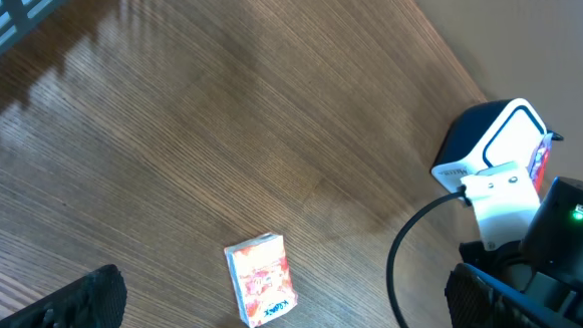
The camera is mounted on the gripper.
From where this photo was taken, how far away is the point at column 547, row 3?
A) 8 inches
B) 15 inches
C) 47 inches
D) 26 inches
-> B
how far is it the point at column 441, row 176 to the point at column 381, row 164
A) 4 inches
B) 7 inches
C) 12 inches
-> A
how far away is the point at column 287, row 35 from the point at column 32, row 317
A) 13 inches
B) 8 inches
C) 21 inches
-> A
what is distance of the point at column 381, row 164 to the camera
A) 16 inches
B) 35 inches
-> A
How far away does the point at column 287, row 35 sit from the point where this was shot?
A) 14 inches
B) 25 inches
-> A
